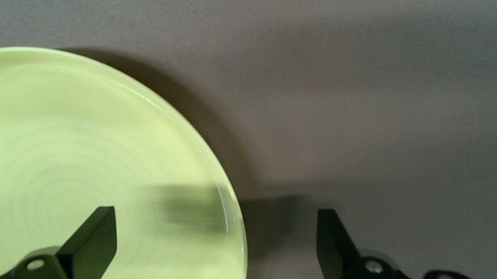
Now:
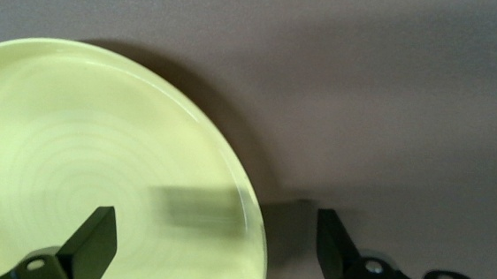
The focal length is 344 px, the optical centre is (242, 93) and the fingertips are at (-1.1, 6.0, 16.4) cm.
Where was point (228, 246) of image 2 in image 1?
[210, 242]
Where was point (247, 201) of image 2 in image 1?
[226, 198]
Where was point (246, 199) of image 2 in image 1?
[225, 196]
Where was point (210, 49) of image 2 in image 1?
[193, 57]
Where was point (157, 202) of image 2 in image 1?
[139, 204]
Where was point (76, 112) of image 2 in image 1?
[57, 118]
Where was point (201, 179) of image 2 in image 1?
[182, 180]
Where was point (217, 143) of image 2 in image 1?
[197, 144]
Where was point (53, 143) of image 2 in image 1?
[33, 149]
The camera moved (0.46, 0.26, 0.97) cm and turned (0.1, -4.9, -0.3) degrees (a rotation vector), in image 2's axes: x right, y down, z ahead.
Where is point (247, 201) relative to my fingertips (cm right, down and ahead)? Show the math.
In image 1: (226, 198)
Lens distortion: small
Corrected for the turn = (226, 198) rotated by (-0.1, 4.9, 0.3) degrees = (255, 199)
Disparity in x = 255 - 247 = 8 px, too small to triangulate
Depth ≈ 14.9 cm
Right of the camera = (x - centre x) * depth / focal length = (247 - 242) * 14.9 / 344 = 0.2 cm
Down from the camera = (y - centre y) * depth / focal length = (201 - 93) * 14.9 / 344 = 4.7 cm
Offset = (right, down, depth) - fingertips = (0.2, 4.7, 14.9) - (-1.1, 6.0, 16.4) = (1.3, -1.3, -1.5) cm
Would the fingertips close on that exact spot? maybe
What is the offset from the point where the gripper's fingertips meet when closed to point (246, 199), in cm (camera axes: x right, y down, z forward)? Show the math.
In image 1: (225, 196)
Lens distortion: small
Corrected for the turn = (225, 196) rotated by (-0.1, 4.9, 0.3) degrees = (254, 197)
Disparity in x = 254 - 246 = 8 px, too small to triangulate
Depth ≈ 14.9 cm
Right of the camera = (x - centre x) * depth / focal length = (246 - 242) * 14.9 / 344 = 0.2 cm
Down from the camera = (y - centre y) * depth / focal length = (199 - 93) * 14.9 / 344 = 4.6 cm
Offset = (right, down, depth) - fingertips = (0.2, 4.6, 14.9) - (-1.1, 6.0, 16.4) = (1.3, -1.4, -1.5) cm
Would the fingertips close on that exact spot? maybe
